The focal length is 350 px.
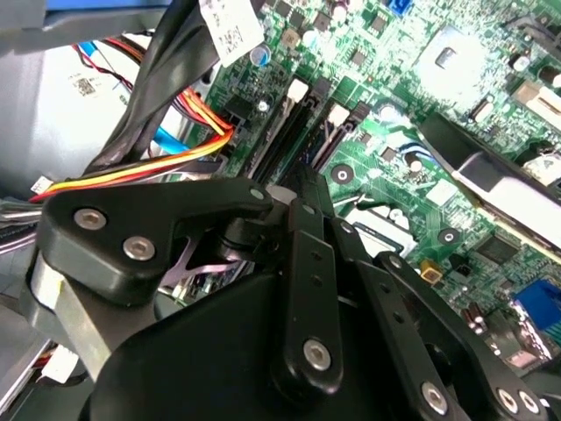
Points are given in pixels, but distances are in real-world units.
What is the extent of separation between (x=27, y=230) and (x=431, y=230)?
0.20 meters

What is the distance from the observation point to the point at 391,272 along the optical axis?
4.58 inches

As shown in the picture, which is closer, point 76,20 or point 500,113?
point 76,20

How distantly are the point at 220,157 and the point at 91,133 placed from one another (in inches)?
3.72

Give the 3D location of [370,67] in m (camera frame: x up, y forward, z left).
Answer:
(0.063, 0.156, -0.041)

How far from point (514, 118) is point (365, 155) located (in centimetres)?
7.0

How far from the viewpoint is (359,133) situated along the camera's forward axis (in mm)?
173

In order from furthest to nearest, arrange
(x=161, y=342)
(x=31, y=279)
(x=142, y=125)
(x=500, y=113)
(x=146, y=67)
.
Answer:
(x=500, y=113) → (x=142, y=125) → (x=146, y=67) → (x=31, y=279) → (x=161, y=342)

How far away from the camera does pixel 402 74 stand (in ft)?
0.51

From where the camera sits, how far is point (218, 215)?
0.10 m

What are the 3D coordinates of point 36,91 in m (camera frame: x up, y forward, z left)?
(0.065, 0.192, 0.136)

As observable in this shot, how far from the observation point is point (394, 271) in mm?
117

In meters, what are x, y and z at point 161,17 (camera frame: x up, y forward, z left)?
(0.057, 0.102, 0.035)

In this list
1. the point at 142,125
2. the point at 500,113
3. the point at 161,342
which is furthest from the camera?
the point at 500,113

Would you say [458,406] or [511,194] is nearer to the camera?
[458,406]

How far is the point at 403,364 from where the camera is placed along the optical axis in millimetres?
71

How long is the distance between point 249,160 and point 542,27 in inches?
5.35

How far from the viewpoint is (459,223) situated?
0.640 ft

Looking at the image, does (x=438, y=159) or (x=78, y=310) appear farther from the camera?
(x=438, y=159)

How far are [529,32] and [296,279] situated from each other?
147 millimetres

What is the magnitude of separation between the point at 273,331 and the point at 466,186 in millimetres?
78

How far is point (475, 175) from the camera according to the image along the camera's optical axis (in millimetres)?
108

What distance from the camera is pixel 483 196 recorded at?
0.11 metres
